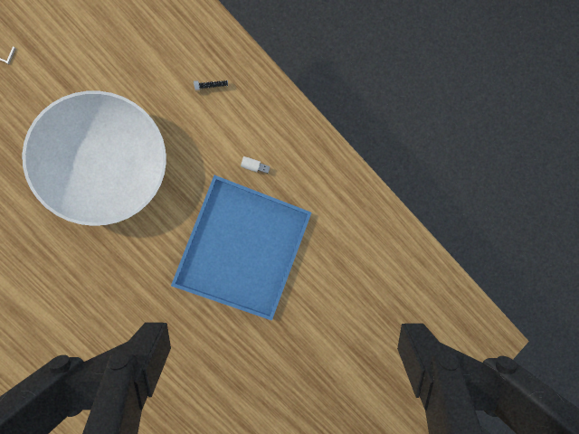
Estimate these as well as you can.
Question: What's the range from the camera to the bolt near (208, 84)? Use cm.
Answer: 40.1 centimetres

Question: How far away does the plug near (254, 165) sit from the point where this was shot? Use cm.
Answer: 40.4 centimetres

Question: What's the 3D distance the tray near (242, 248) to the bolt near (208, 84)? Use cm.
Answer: 18.7 centimetres

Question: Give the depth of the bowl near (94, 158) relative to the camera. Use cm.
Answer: 38.9 centimetres

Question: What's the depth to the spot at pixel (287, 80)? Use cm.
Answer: 42.3 centimetres

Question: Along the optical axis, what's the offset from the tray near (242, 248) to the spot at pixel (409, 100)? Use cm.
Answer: 98.1 centimetres

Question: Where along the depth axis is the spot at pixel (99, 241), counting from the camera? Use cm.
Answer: 39.1 centimetres

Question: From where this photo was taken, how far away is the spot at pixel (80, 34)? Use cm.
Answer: 39.3 centimetres

